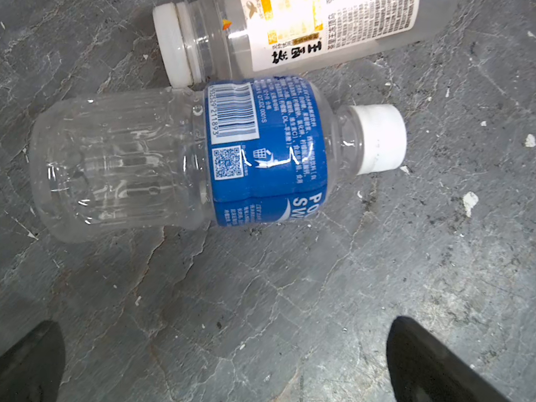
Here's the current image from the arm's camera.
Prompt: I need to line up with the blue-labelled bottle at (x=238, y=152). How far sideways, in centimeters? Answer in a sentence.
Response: With respect to the gripper tips, the lateral displacement of the blue-labelled bottle at (x=238, y=152) is 0.6 cm right.

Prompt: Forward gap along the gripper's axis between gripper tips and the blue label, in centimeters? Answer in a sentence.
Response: Along the gripper's pointing direction, the blue label lies ahead of the fingertips by 5.9 cm.

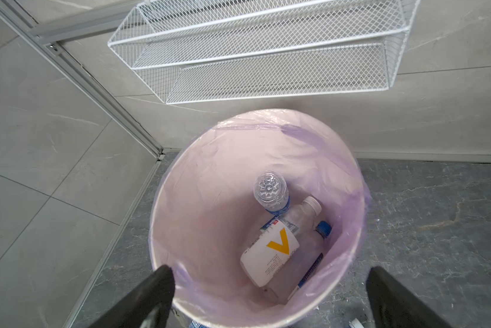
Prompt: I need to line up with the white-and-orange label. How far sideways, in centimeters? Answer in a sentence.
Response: With respect to the gripper tips, the lateral displacement of the white-and-orange label is 0.8 cm left.

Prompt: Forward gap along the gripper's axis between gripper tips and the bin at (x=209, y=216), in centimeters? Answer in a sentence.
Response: Along the gripper's pointing direction, the bin lies ahead of the fingertips by 22.5 cm.

